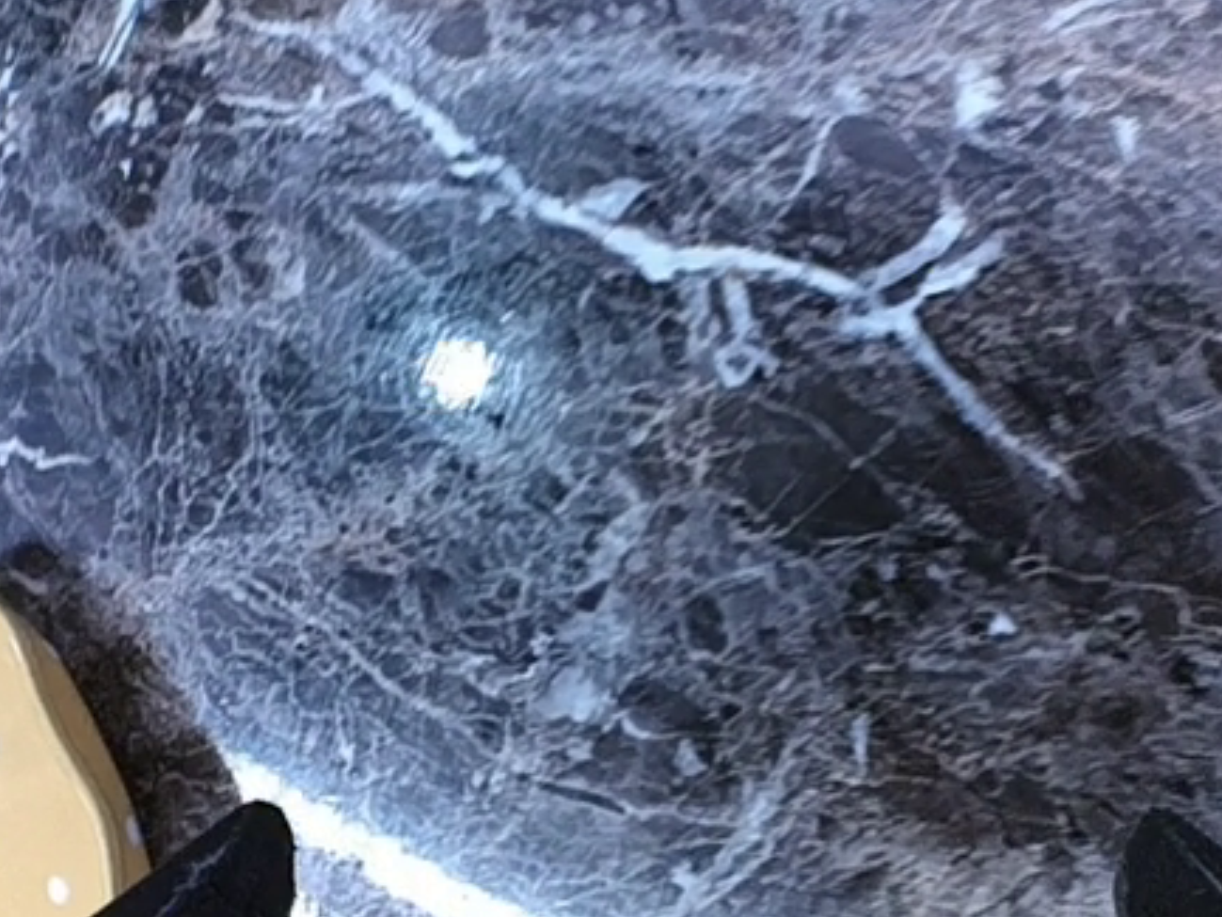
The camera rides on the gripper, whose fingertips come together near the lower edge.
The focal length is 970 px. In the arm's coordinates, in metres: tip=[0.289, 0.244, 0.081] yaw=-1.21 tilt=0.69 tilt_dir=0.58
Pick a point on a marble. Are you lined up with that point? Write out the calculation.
Marble: pixel (726, 328)
Where the gripper would land if it went straight down: (780, 773)
Error right in the picture ≈ -0.009 m
Error up in the picture ≈ 0.080 m
Picture right, in the arm's axes = (cos(yaw), sin(yaw)) = (cos(-1.21), sin(-1.21)) = (0.353, -0.936)
Picture up, in the arm's axes = (-sin(yaw), cos(yaw)) = (0.936, 0.353)
Move = error right * picture right + error up * picture up = -0.009 * (0.353, -0.936) + 0.080 * (0.936, 0.353) = (0.072, 0.037) m
New position = tip + move = (0.289, 0.244) + (0.072, 0.037) = (0.361, 0.281) m
Distance to move = sqrt(0.072^2 + 0.037^2) = 0.081 m
Lined up (within 0.02 m)? 0.081 >= 0.02, so no
